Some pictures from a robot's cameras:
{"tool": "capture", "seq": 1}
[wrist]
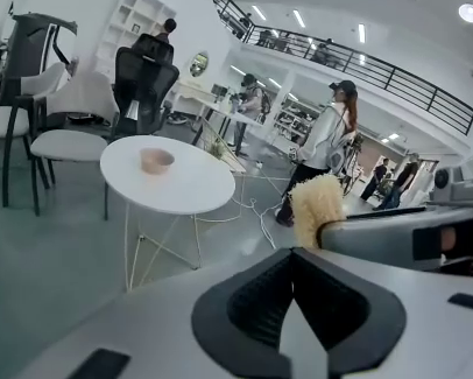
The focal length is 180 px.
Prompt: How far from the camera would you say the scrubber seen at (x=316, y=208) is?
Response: ~0.12 metres

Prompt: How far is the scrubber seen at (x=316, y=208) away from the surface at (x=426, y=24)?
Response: ~5.55 metres

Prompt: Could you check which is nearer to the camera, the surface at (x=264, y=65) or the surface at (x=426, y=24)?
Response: the surface at (x=426, y=24)

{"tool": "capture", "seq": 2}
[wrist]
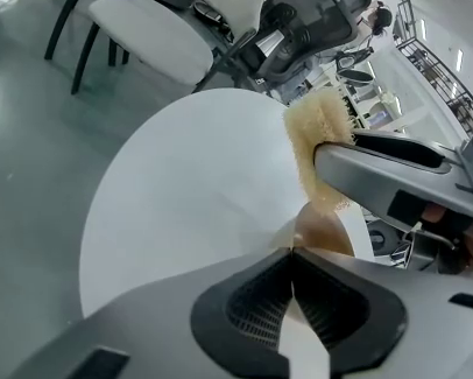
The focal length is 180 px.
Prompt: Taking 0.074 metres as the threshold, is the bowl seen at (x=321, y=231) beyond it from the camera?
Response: yep

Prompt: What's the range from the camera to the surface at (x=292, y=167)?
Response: ~0.24 metres

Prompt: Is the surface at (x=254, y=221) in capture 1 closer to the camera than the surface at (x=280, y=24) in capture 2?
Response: nope

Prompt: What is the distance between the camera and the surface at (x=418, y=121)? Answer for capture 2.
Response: ~2.51 metres

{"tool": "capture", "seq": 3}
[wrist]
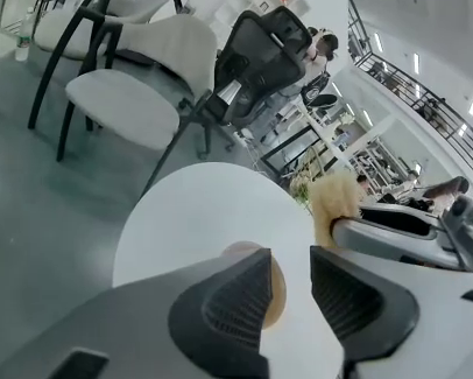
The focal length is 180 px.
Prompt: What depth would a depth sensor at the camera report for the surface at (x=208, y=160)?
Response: ~1.42 metres

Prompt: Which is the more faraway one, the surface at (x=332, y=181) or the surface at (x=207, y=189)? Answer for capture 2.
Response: the surface at (x=207, y=189)

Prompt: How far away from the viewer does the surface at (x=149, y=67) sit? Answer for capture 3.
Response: ~1.53 metres

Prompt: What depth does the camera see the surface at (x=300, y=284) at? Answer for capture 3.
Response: ~0.33 metres

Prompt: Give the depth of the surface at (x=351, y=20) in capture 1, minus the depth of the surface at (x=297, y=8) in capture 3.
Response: 0.88 metres

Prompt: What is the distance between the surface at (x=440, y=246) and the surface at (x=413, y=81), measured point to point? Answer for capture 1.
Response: ~5.43 metres

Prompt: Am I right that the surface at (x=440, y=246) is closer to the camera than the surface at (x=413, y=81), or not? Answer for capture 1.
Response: yep

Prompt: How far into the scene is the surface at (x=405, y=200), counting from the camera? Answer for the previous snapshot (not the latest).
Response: ~0.06 metres

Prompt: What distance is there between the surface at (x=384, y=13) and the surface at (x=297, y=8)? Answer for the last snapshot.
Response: ~3.43 metres

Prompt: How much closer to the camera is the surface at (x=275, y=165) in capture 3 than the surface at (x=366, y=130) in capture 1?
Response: 2.38 metres

